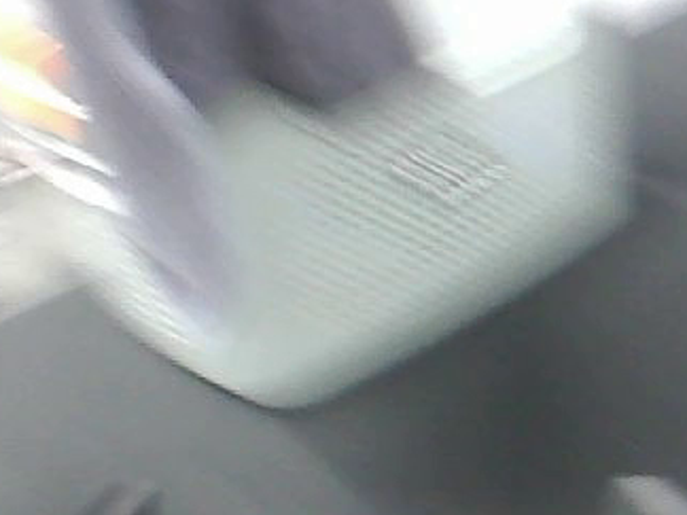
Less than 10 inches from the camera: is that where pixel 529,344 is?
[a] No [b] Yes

[a]

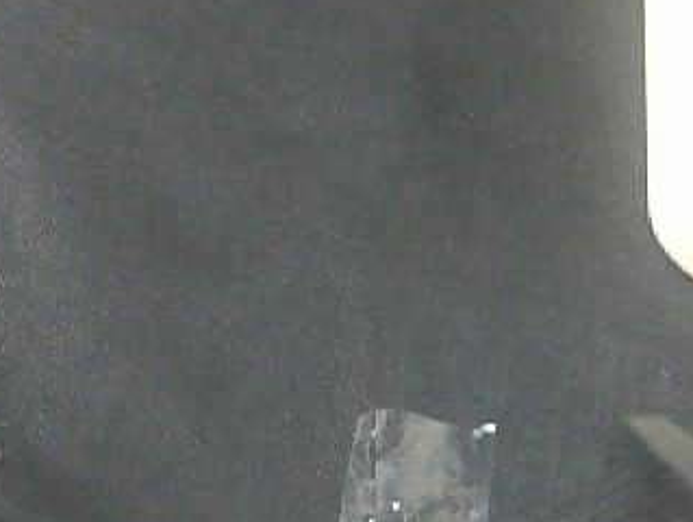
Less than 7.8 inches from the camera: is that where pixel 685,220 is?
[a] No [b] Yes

[a]

